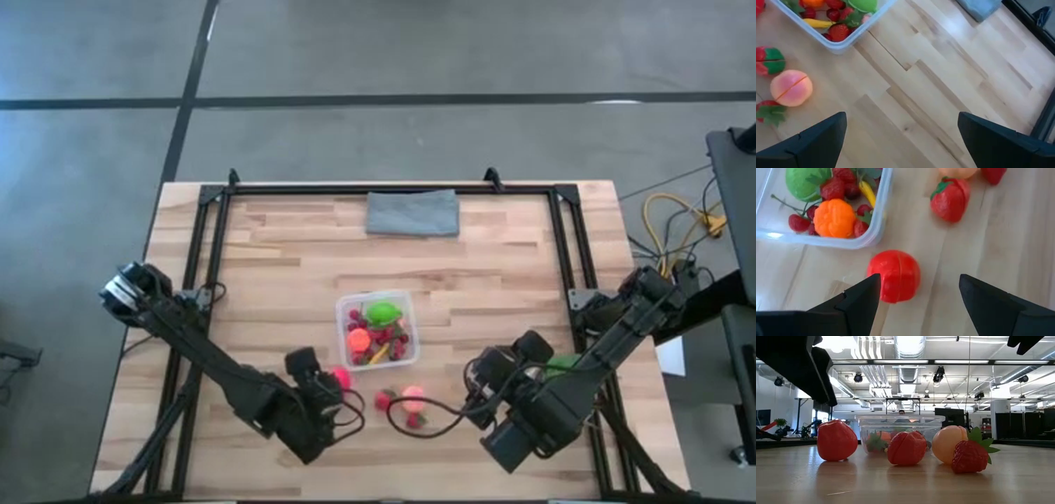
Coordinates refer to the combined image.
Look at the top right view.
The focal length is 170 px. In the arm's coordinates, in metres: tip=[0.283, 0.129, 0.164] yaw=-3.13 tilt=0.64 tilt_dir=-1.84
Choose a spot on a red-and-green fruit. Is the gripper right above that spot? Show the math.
Red-and-green fruit: pixel (767, 60)
Where the gripper would land: (876, 127)
Offset right in the image ≈ -0.160 m
Offset up in the image ≈ 0.087 m
Image right, in the arm's axes = (cos(yaw), sin(yaw)) = (cos(-3.13), sin(-3.13)) = (-1.000, -0.012)
Image up, in the arm's axes = (-sin(yaw), cos(yaw)) = (0.012, -1.000)
Move = offset right · image right + offset up · image up = -0.160 · (-1.000, -0.012) + 0.087 · (0.012, -1.000) = (0.161, -0.085) m
Target = tip + move = (0.283, 0.129) + (0.161, -0.085) = (0.444, 0.044) m
Length of the move = √(0.161² + (-0.085)²) = 0.182 m
Lined up (within 0.02 m)? 0.182 ≥ 0.02, so no
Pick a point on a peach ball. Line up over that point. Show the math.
Peach ball: pixel (791, 87)
Where the gripper would land: (876, 127)
Offset right in the image ≈ -0.120 m
Offset up in the image ≈ 0.047 m
Image right, in the arm's axes = (cos(yaw), sin(yaw)) = (cos(-3.13), sin(-3.13)) = (-1.000, -0.012)
Image up, in the arm's axes = (-sin(yaw), cos(yaw)) = (0.012, -1.000)
Move = offset right · image right + offset up · image up = -0.120 · (-1.000, -0.012) + 0.047 · (0.012, -1.000) = (0.121, -0.046) m
Target = tip + move = (0.283, 0.129) + (0.121, -0.046) = (0.404, 0.083) m
Length of the move = √(0.121² + (-0.046)²) = 0.129 m
Lined up already (within 0.02 m)? 0.129 ≥ 0.02, so no
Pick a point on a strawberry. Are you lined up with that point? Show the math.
Strawberry: pixel (770, 111)
Where the gripper would land: (876, 127)
Offset right in the image ≈ -0.148 m
Offset up in the image ≈ 0.017 m
Image right, in the arm's axes = (cos(yaw), sin(yaw)) = (cos(-3.13), sin(-3.13)) = (-1.000, -0.012)
Image up, in the arm's axes = (-sin(yaw), cos(yaw)) = (0.012, -1.000)
Move = offset right · image right + offset up · image up = -0.148 · (-1.000, -0.012) + 0.017 · (0.012, -1.000) = (0.148, -0.015) m
Target = tip + move = (0.283, 0.129) + (0.148, -0.015) = (0.431, 0.114) m
Length of the move = √(0.148² + (-0.015)²) = 0.149 m
Lined up (within 0.02 m)? 0.149 ≥ 0.02, so no
